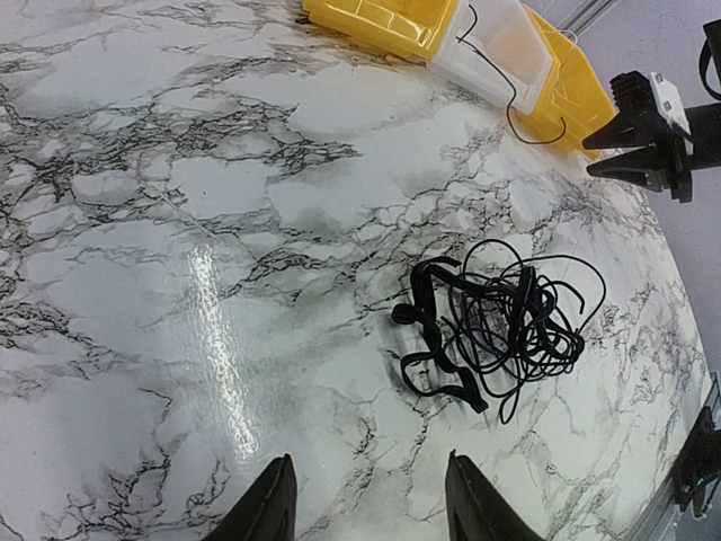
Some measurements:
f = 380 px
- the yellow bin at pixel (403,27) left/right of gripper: right
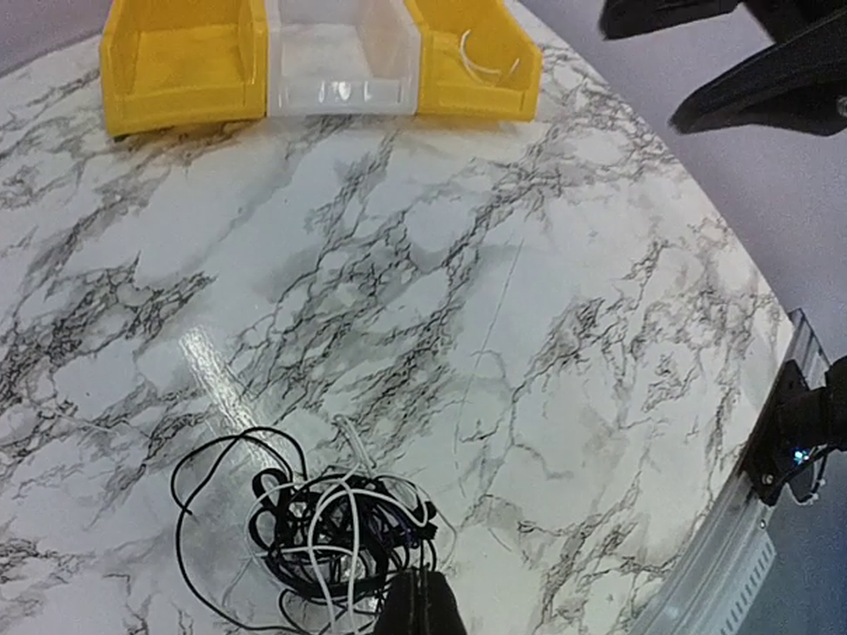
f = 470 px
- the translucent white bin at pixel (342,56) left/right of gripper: left
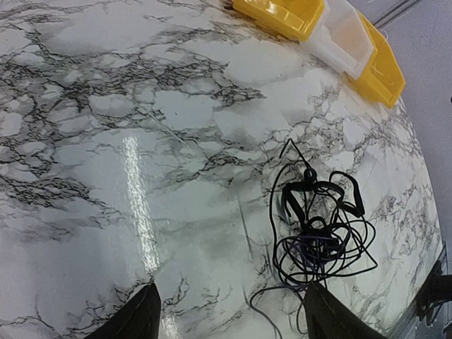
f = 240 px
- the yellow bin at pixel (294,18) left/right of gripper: right
